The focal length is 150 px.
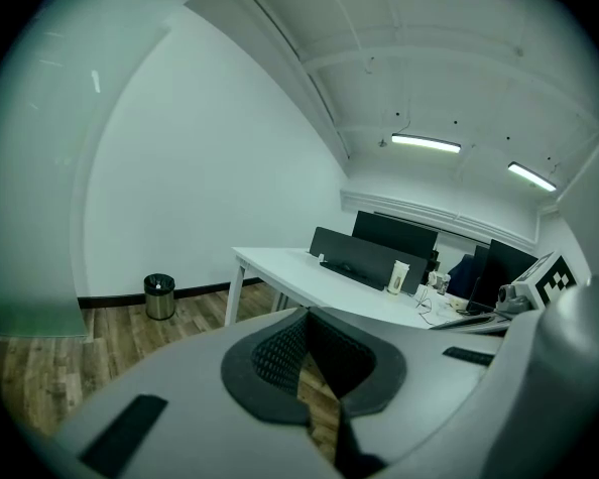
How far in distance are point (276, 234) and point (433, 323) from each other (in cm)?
189.8

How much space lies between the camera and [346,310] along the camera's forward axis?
0.503 m

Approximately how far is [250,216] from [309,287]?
127.7cm

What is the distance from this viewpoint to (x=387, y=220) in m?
1.029

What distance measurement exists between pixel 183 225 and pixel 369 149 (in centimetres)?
417.9

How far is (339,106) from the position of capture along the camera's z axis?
94.64 inches

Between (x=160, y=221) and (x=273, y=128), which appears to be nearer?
(x=160, y=221)

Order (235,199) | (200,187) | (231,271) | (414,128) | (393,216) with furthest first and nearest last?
(393,216), (414,128), (231,271), (235,199), (200,187)

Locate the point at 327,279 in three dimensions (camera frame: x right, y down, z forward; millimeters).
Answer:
(145, 213, 778)

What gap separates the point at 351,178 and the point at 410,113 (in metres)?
2.097

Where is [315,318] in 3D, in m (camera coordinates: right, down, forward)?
(0.011, 0.054, 0.098)

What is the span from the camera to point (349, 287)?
74.9cm

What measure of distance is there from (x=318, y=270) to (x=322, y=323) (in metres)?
0.818

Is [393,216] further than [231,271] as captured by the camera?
Yes

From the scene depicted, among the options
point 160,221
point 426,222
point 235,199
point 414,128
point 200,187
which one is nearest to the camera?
point 160,221

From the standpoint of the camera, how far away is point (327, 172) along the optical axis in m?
2.778

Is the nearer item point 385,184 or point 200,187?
point 200,187

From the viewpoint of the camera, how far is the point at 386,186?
3254 millimetres

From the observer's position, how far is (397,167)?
312.5 centimetres

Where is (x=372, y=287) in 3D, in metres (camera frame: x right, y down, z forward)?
(0.435, 0.291, 0.835)

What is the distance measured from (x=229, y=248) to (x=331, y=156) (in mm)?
2507

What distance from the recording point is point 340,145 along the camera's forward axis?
10.610 ft

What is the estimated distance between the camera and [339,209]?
147.97 inches
